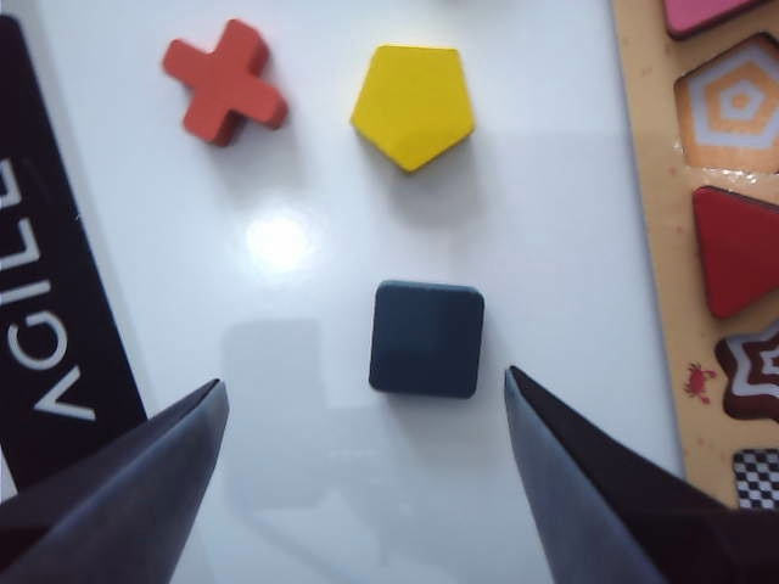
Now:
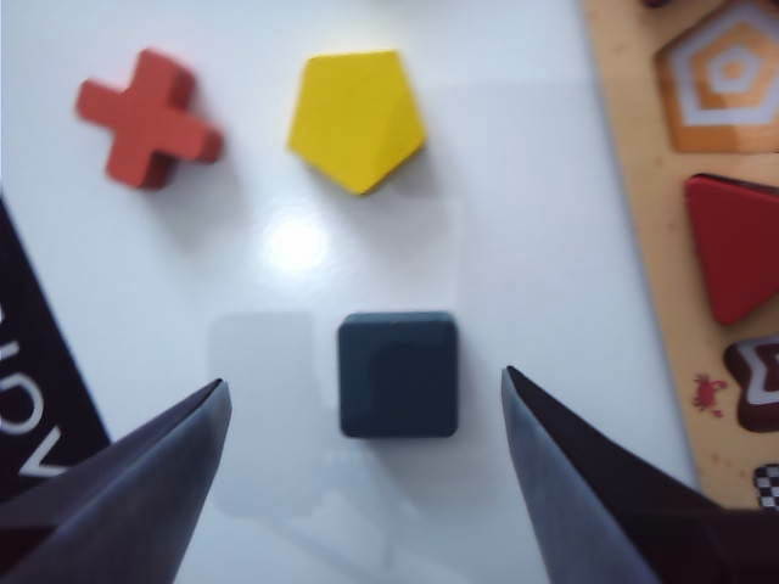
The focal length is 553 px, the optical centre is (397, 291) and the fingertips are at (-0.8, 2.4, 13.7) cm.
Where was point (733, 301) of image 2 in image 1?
[728, 299]
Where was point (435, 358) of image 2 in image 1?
[463, 325]
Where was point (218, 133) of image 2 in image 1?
[286, 102]
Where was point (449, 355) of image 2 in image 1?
[476, 322]
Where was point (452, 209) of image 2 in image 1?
[489, 198]
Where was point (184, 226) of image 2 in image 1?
[243, 184]
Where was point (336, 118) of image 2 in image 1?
[397, 102]
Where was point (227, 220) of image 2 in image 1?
[283, 182]
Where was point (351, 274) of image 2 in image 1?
[391, 243]
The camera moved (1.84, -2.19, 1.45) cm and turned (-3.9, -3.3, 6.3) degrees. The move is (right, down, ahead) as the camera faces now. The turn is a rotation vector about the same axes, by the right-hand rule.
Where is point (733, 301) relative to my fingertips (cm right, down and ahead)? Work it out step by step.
Match in image 1: (728, 299)
Lens distortion: small
Without the rotation = (728, 299) rotated by (3.9, 3.3, -6.3) degrees = (771, 221)
Parallax in y = 221 - 301 = -80 px
Pixels from centre = 221 - 291 = -70 px
Depth = (focal length × move down - pixels from centre × move ahead) / parallax = (553 × (-2.19) - (-70) × 1.45) / (-80) = (-1211.07 - (-101.5)) / (-80) = -1109.57 / (-80) = 13.9 cm
Right of the camera = (x - centre x) × depth / focal length = (733 - 397) × 13.9 / 553 = 8.4 cm
Down from the camera = (y - centre y) × depth / focal length = (301 - 291) × 13.9 / 553 = 0.3 cm
Offset = (right, down, depth) - fingertips = (8.4, 0.3, 13.9) - (-0.8, 2.4, 13.7) = (9.2, -2.1, 0.2) cm
Would the fingertips close on that exact spot? no
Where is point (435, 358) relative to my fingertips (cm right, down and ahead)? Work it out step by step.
Match in image 1: (463, 325)
Lens distortion: small
Without the rotation = (463, 325) rotated by (3.9, 3.3, -6.3) degrees = (497, 278)
Parallax in y = 278 - 358 = -80 px
Pixels from centre = 278 - 291 = -13 px
Depth = (focal length × move down - pixels from centre × move ahead) / parallax = (553 × (-2.19) - (-13) × 1.45) / (-80) = (-1211.07 - (-18.85)) / (-80) = -1192.22 / (-80) = 14.9 cm
Right of the camera = (x - centre x) × depth / focal length = (435 - 397) × 14.9 / 553 = 1.0 cm
Down from the camera = (y - centre y) × depth / focal length = (358 - 291) × 14.9 / 553 = 1.8 cm
Offset = (right, down, depth) - fingertips = (1.0, 1.8, 14.9) - (-0.8, 2.4, 13.7) = (1.8, -0.6, 1.2) cm
Would the fingertips close on that exact spot? maybe
